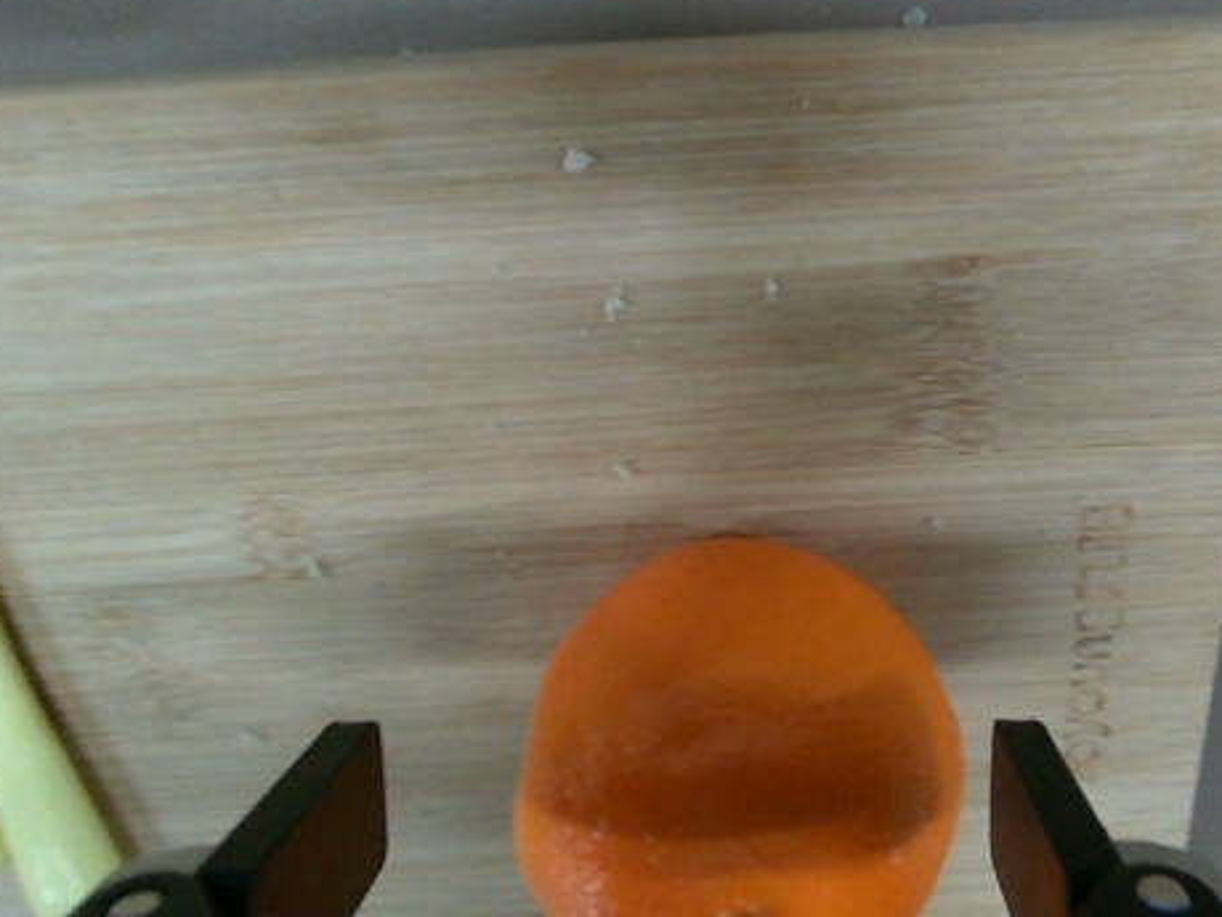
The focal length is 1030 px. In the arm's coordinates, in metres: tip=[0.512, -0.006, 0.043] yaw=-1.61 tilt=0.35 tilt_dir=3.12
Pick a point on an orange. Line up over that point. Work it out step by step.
Orange: pixel (742, 774)
Going straight down, the gripper lands at: (690, 743)
Gap right in the image ≈ 0.009 m
Gap up in the image ≈ 0.010 m (measured in the arm's xy plane; from this camera angle, the point appears below the landing spot)
Image right, in the arm's axes = (cos(yaw), sin(yaw)) = (cos(-1.61), sin(-1.61)) = (-0.039, -0.999)
Image up, in the arm's axes = (-sin(yaw), cos(yaw)) = (0.999, -0.039)
Move = gap right × image right + gap up × image up = 0.009 × (-0.039, -0.999) + 0.010 × (0.999, -0.039) = (0.010, -0.009) m
New position = tip + move = (0.512, -0.006) + (0.010, -0.009) = (0.522, -0.015) m
Length of the move = √(0.010² + (-0.009)²) = 0.013 m
Already lined up (within 0.02 m)? 0.013 < 0.02, so yes
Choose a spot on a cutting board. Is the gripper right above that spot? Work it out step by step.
Cutting board: pixel (325, 370)
Going straight down, the gripper lands at: (690, 743)
Gap right in the image ≈ -0.061 m
Gap up in the image ≈ 0.051 m
Image right, in the arm's axes = (cos(yaw), sin(yaw)) = (cos(-1.61), sin(-1.61)) = (-0.039, -0.999)
Image up, in the arm's axes = (-sin(yaw), cos(yaw)) = (0.999, -0.039)
Move = gap right × image right + gap up × image up = -0.061 × (-0.039, -0.999) + 0.051 × (0.999, -0.039) = (0.053, 0.059) m
New position = tip + move = (0.512, -0.006) + (0.053, 0.059) = (0.565, 0.053) m
Length of the move = √(0.053² + 0.059²) = 0.079 m
Lined up (within 0.02 m)? 0.079 ≥ 0.02, so no
